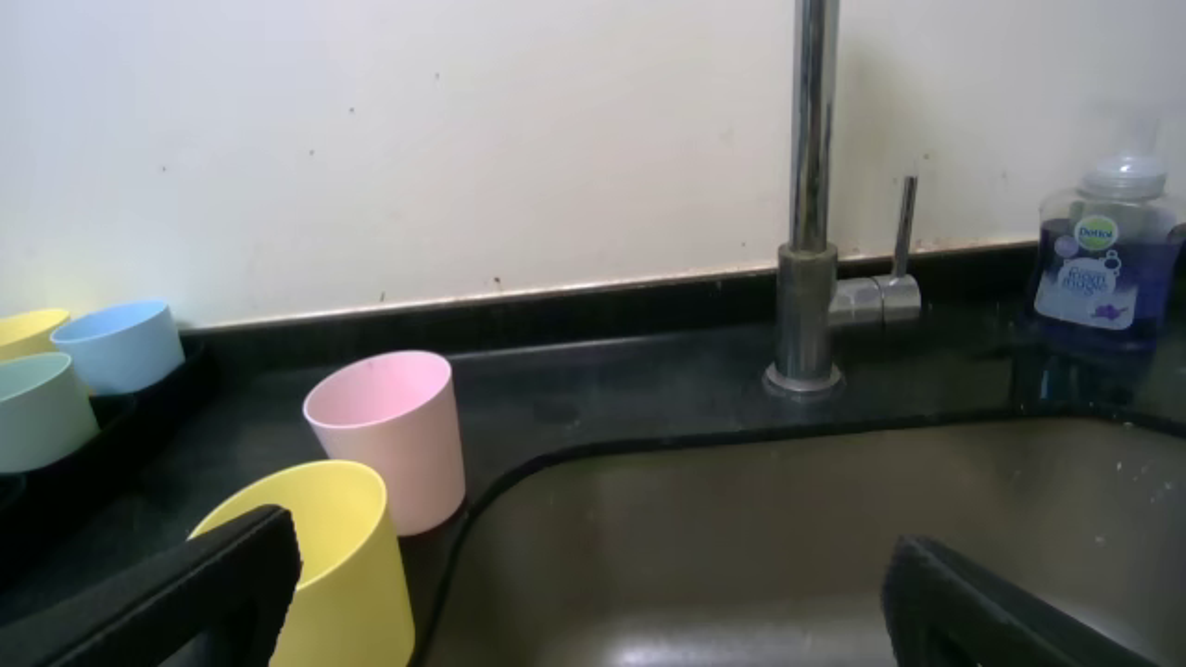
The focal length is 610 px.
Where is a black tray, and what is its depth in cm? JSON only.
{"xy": [50, 497], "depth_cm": 34.8}
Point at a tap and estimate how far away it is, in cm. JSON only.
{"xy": [821, 302], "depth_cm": 37.4}
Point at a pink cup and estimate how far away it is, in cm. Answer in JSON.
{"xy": [364, 391], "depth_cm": 34.4}
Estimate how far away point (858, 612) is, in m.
0.409
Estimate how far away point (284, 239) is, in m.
0.472
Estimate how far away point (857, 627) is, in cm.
40.7
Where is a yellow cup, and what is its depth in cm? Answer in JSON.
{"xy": [347, 621], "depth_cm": 21.2}
